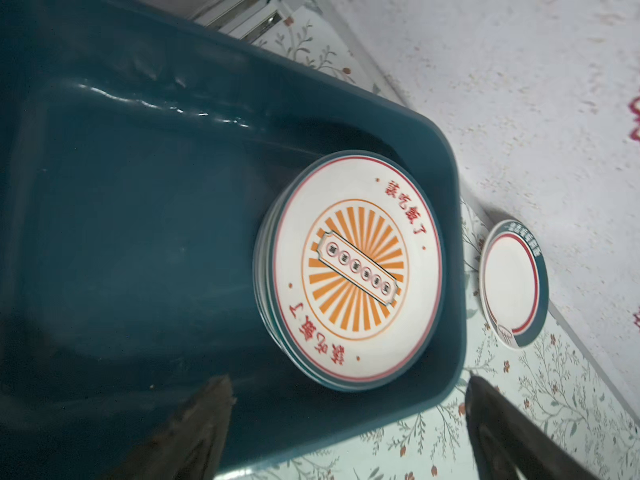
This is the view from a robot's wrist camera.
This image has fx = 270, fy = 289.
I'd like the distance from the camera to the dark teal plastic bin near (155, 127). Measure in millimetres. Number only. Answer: 206
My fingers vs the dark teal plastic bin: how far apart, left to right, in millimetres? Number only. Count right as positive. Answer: -144
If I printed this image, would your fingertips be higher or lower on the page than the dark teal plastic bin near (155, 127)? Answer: lower
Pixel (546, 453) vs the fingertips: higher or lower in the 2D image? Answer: lower
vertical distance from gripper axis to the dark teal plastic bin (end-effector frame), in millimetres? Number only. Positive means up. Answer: +66
